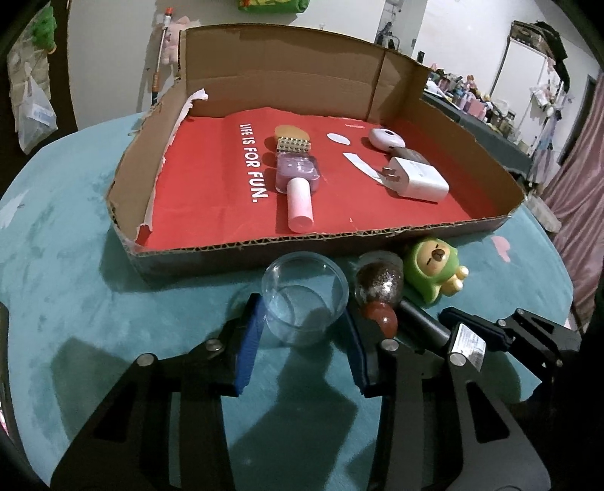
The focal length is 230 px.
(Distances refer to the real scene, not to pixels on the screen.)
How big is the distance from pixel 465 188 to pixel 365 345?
277mm

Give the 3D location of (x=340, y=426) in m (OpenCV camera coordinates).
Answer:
(0.020, 0.093, 0.088)

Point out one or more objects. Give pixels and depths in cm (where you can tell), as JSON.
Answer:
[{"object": "cardboard box", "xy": [321, 247], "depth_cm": 12.1}, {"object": "red ball", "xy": [380, 319]}, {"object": "clear plastic cup", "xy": [305, 298]}]

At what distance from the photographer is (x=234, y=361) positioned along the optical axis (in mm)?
70

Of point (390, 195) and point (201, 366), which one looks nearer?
point (201, 366)

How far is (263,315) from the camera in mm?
114

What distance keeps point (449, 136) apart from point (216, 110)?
0.330 meters

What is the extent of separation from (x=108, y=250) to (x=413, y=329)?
211mm

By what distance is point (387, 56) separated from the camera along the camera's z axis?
25.4cm

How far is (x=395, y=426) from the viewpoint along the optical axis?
0.136 feet

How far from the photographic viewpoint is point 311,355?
0.368 feet

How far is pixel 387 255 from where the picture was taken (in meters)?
0.135

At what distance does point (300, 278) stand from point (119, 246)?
0.130m

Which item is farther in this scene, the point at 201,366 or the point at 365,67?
the point at 365,67

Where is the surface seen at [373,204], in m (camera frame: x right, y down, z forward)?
(0.064, -0.033, 0.196)

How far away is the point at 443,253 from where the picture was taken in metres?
0.133

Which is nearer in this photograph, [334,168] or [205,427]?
[205,427]

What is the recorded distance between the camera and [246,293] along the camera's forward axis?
0.424ft
